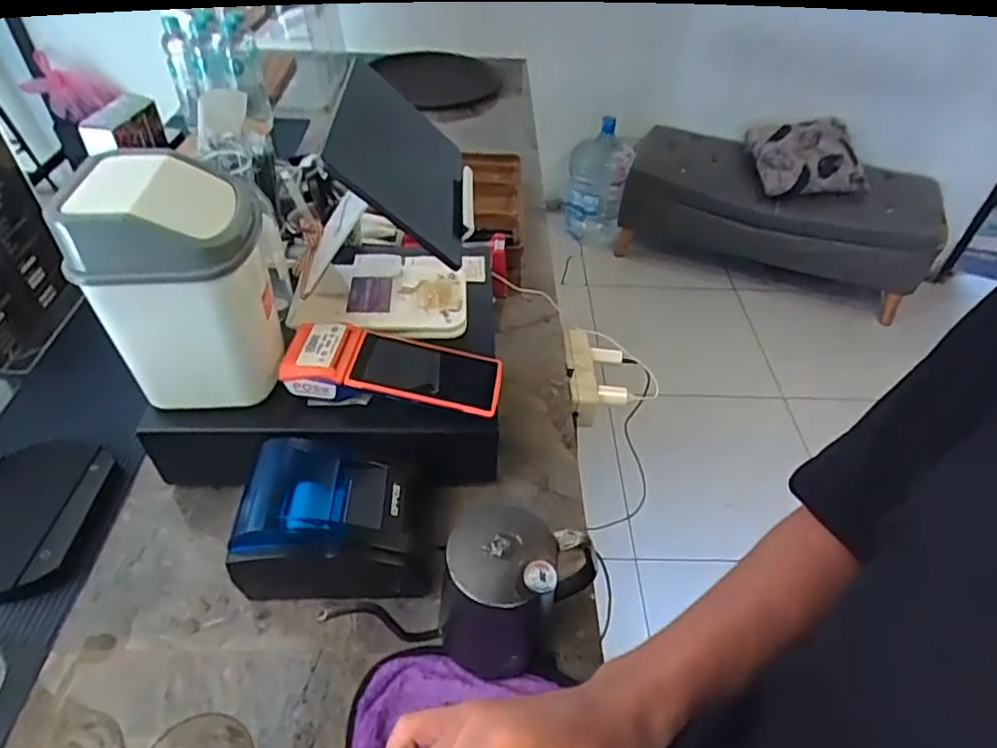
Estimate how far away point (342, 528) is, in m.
0.55
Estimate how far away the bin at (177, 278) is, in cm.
57.9
